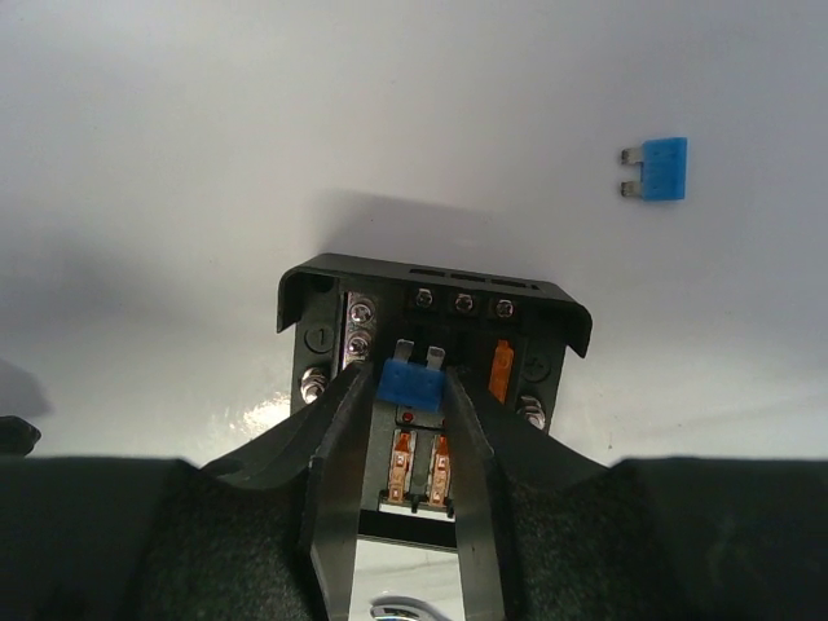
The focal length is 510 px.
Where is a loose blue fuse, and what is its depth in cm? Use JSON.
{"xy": [663, 170], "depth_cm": 15.6}
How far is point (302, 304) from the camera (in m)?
0.15
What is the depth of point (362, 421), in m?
0.12
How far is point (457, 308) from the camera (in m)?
0.15
